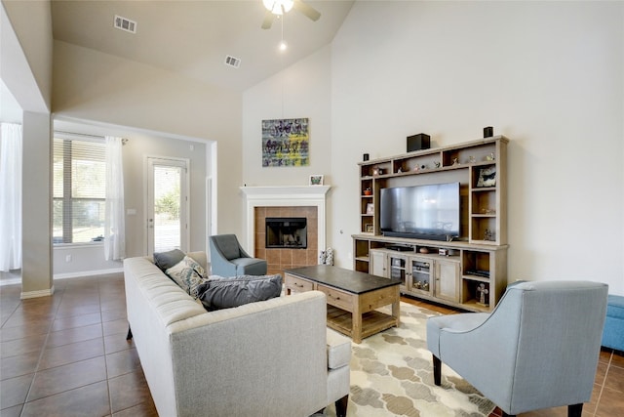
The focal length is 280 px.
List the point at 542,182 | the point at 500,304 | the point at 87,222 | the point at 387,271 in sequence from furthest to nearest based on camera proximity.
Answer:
the point at 87,222
the point at 387,271
the point at 542,182
the point at 500,304

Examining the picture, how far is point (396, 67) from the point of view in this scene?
15.3 ft

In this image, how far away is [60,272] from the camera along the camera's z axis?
5.25m

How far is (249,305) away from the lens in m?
1.37

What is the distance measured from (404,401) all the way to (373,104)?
441 cm

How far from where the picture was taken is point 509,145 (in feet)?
11.2

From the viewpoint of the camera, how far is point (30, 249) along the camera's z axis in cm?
398

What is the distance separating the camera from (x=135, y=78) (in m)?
4.73

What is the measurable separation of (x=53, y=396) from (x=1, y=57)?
2.74 meters

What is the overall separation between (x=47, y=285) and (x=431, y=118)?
20.1ft

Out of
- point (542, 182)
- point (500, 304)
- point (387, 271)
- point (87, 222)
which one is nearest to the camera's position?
point (500, 304)

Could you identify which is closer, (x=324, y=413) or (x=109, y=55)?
(x=324, y=413)

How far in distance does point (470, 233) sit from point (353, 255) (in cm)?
186

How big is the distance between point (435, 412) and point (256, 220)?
14.8 ft

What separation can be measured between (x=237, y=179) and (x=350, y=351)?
187 inches

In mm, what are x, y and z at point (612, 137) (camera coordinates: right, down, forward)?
(2945, -697, 2771)

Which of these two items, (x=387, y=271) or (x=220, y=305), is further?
(x=387, y=271)

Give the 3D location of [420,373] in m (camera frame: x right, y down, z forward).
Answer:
(0.83, 1.26, 2.17)

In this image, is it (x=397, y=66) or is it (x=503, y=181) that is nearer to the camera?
(x=503, y=181)

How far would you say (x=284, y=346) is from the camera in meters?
1.38

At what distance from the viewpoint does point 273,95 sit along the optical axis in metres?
5.80

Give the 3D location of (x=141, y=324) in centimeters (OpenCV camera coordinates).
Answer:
(-106, 73, 177)

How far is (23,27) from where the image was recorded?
2.28 m
